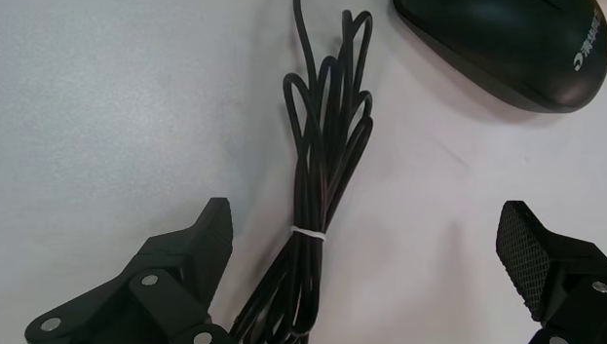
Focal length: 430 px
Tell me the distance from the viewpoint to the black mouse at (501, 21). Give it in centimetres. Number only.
16.8

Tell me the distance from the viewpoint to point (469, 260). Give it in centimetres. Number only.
18.9

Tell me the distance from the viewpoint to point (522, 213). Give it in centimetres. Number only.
12.9

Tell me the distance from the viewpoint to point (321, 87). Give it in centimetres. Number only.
17.1

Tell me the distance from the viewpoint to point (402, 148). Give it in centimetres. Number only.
18.5

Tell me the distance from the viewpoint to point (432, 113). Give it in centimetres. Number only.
18.8

